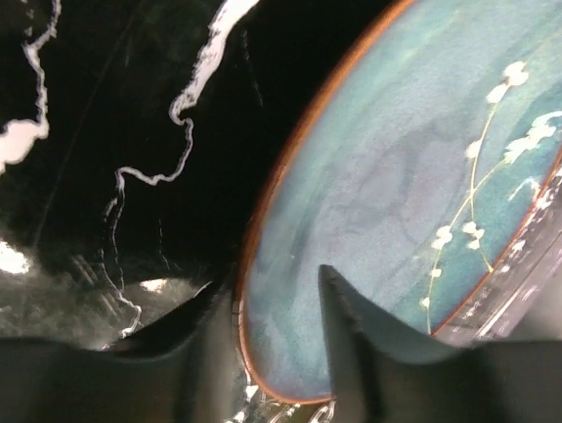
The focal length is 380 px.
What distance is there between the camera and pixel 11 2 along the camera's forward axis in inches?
3.07

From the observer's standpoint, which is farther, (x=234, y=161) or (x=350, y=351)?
(x=234, y=161)

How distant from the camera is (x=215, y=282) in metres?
0.118

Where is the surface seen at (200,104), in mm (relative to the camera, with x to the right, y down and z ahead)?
(-23, -31, 112)

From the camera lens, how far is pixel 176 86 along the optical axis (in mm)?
105

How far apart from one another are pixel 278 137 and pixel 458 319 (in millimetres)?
325

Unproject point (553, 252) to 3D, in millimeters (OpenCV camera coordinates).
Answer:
(350, 52, 476)

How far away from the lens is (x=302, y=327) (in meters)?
0.170

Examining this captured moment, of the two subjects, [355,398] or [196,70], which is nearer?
[355,398]

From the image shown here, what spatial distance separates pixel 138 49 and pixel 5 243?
0.198 ft

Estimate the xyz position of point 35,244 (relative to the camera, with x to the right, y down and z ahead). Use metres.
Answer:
(-0.066, 0.009, 0.103)

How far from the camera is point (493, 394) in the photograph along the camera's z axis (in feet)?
0.101

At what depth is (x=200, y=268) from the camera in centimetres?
14.2

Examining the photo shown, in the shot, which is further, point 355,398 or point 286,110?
point 286,110

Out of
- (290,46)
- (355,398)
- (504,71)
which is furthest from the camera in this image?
(504,71)

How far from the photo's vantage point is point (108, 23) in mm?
89

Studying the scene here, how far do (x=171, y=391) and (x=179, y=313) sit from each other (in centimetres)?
4.1

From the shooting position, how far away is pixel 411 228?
0.657ft

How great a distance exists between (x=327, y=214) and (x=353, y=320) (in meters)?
0.068

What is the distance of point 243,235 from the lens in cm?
14.7

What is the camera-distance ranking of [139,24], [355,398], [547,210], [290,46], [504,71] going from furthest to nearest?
[547,210] → [504,71] → [290,46] → [139,24] → [355,398]

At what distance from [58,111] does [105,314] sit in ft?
0.226

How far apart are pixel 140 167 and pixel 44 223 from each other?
2.9 cm
